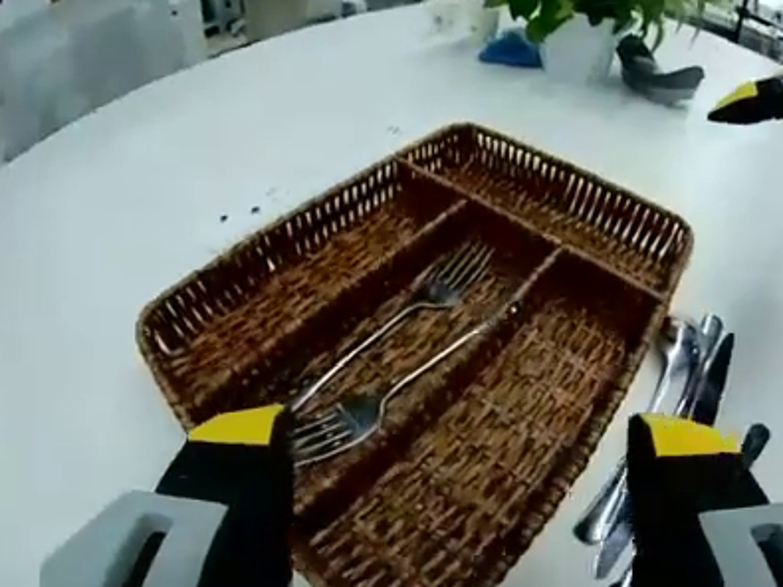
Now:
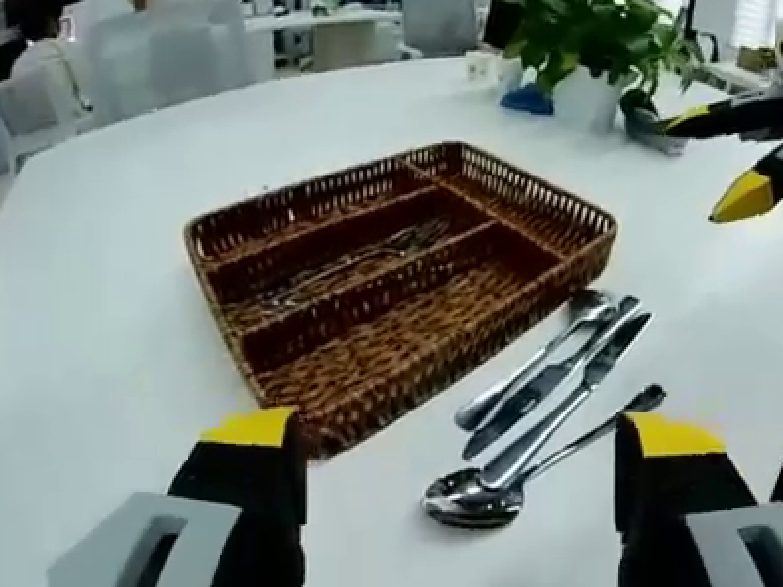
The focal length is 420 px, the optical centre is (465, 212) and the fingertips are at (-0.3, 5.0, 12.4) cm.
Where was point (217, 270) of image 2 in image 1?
[190, 372]
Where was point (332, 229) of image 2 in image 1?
[342, 292]
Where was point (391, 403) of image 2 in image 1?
[501, 547]
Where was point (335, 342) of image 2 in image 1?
[398, 467]
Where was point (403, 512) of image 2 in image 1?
out of view
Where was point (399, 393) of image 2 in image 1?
[509, 531]
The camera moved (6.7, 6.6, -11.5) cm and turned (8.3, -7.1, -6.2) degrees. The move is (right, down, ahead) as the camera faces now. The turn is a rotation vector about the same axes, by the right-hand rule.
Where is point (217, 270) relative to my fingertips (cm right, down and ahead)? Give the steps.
Same point in image 1: (190, 372)
Lens distortion: too large to triangulate
Depth by eye ≈ 28.7 cm
Right of the camera ≈ -19.6 cm
Down from the camera ≈ 4.6 cm
Offset = (right, down, depth) − fingertips = (-19.6, 4.6, 28.7) − (-0.3, 5.0, 12.4) = (-19.3, -0.4, 16.3) cm
Between the fingers? no
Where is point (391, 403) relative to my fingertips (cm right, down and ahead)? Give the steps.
Same point in image 1: (501, 547)
Lens distortion: too large to triangulate
Depth by eye ≈ 23.4 cm
Right of the camera ≈ -4.5 cm
Down from the camera ≈ 11.6 cm
Offset = (right, down, depth) − fingertips = (-4.5, 11.6, 23.4) − (-0.3, 5.0, 12.4) = (-4.2, 6.6, 11.0) cm
Between the fingers? no
